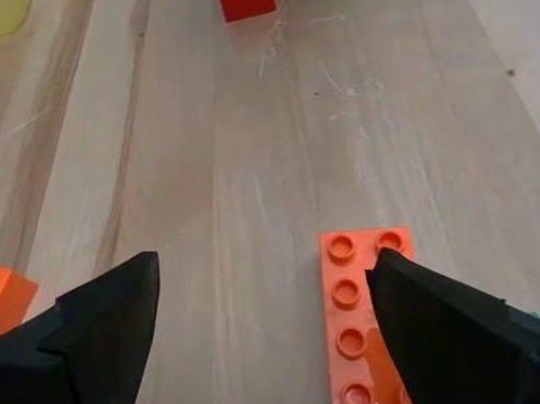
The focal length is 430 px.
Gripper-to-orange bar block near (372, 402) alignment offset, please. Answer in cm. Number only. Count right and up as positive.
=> [+3.1, -4.3]
